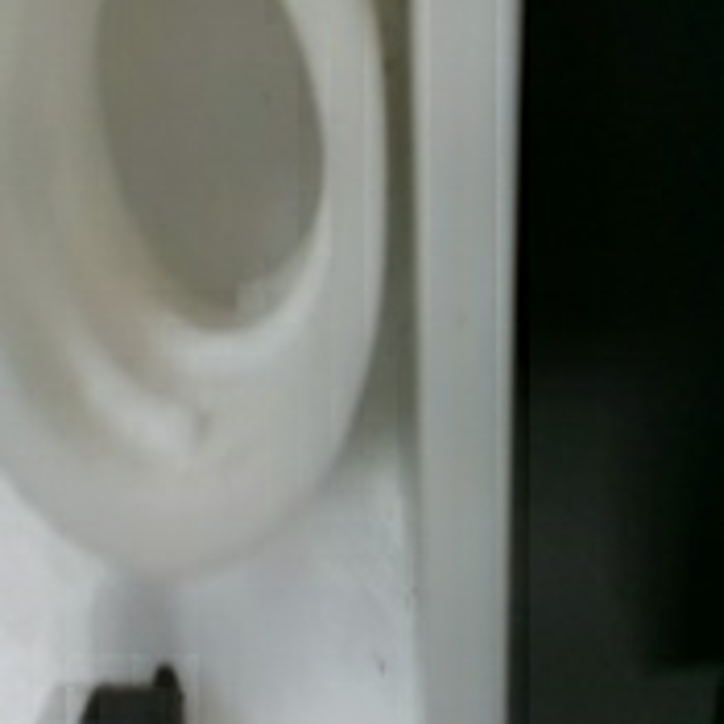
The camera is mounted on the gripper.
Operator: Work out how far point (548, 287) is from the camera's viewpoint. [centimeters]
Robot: Close to 7.8 cm.
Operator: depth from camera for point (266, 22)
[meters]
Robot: About 0.072 m.
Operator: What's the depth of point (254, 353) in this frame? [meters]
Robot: 0.074 m.
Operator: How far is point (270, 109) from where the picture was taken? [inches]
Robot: Estimated at 2.9 in.
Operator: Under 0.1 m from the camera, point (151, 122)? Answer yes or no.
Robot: Yes.
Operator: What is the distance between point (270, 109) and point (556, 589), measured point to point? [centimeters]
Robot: Around 5.1 cm, point to point.
